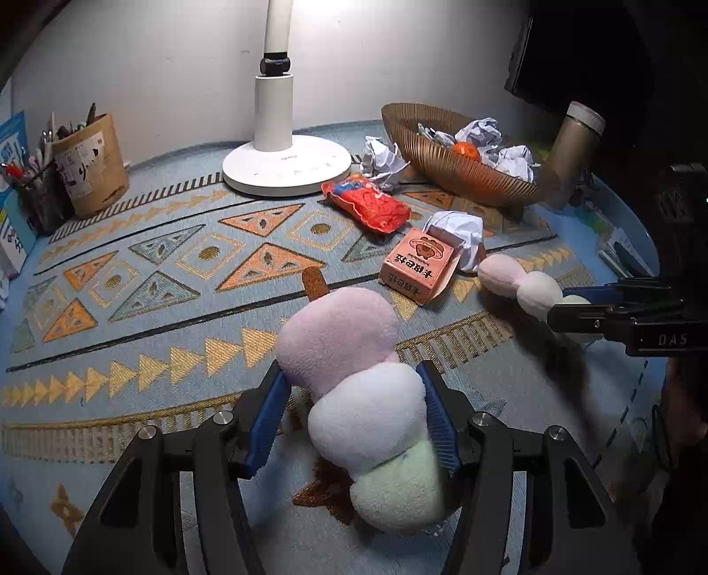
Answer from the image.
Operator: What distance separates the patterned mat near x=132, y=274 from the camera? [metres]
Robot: 0.180 metres
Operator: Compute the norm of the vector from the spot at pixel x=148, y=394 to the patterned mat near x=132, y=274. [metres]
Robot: 0.115 metres
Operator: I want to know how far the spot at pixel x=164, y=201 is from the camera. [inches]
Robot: 9.7 inches
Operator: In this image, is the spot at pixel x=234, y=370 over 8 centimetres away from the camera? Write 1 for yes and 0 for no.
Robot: 1
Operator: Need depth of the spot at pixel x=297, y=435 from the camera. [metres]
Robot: 0.131 metres
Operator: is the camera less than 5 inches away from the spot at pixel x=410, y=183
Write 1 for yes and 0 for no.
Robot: 0
